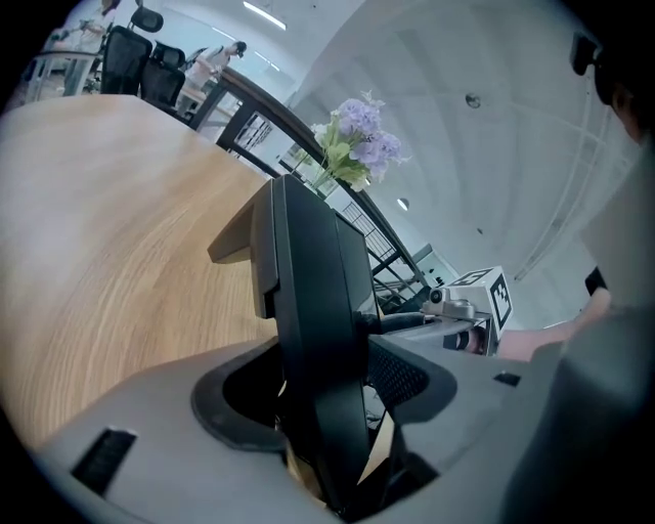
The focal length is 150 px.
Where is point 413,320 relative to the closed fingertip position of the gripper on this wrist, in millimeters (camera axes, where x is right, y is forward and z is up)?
(104, 67, -23)

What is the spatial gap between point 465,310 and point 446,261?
7.16 m

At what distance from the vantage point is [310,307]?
0.09m

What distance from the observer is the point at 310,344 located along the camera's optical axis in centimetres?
8.3

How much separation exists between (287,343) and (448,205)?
572.8cm

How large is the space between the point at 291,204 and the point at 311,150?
2.123 feet

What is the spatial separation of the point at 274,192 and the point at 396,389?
14.5cm

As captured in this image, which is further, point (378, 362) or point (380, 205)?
point (380, 205)

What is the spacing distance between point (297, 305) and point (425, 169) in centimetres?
522.1

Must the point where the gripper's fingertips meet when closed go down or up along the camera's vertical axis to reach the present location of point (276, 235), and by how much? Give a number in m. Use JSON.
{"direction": "up", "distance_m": 0.069}

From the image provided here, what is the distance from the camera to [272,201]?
0.09 meters

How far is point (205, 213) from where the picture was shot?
208 millimetres

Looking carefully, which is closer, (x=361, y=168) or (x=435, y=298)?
(x=435, y=298)

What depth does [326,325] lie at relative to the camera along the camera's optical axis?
9.6cm

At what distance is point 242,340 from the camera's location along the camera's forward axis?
141mm

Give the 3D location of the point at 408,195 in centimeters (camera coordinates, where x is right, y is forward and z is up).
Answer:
(312.4, 524.8, 252.2)

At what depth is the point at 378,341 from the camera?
0.10 metres

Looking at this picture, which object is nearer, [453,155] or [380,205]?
[453,155]

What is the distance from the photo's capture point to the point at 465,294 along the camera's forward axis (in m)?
0.15

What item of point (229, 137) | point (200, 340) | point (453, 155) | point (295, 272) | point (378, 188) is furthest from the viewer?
point (378, 188)

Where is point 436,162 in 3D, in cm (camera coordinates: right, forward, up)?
(280.4, 306.8, 256.0)

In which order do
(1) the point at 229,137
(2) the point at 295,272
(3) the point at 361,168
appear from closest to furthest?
1. (2) the point at 295,272
2. (3) the point at 361,168
3. (1) the point at 229,137

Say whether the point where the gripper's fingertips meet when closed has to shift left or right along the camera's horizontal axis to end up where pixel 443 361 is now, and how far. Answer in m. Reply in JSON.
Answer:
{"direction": "right", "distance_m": 0.046}

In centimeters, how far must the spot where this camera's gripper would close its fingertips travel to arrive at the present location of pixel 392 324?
10.0

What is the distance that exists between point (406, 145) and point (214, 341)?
16.647ft

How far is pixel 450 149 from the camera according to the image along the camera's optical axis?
243.6 centimetres

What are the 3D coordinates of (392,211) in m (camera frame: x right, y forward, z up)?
(2.784, 6.121, 2.155)
